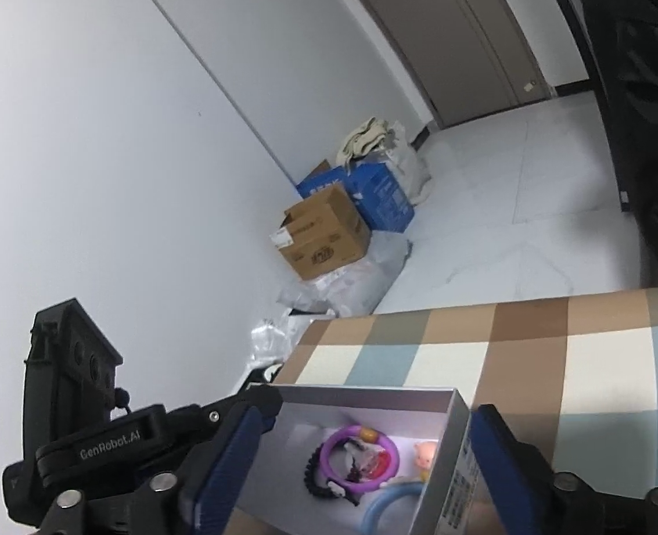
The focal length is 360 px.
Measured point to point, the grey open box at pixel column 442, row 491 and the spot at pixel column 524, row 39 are 2.39 metres apart.
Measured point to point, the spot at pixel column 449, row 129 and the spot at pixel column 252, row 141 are 1.54 metres apart.
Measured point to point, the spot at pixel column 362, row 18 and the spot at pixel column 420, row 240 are 1.72 metres apart.
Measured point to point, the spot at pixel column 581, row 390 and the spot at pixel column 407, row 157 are 1.47 metres apart.
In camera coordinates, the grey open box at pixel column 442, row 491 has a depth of 0.14 metres.
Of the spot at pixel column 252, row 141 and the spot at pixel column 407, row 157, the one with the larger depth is the spot at pixel column 407, row 157.
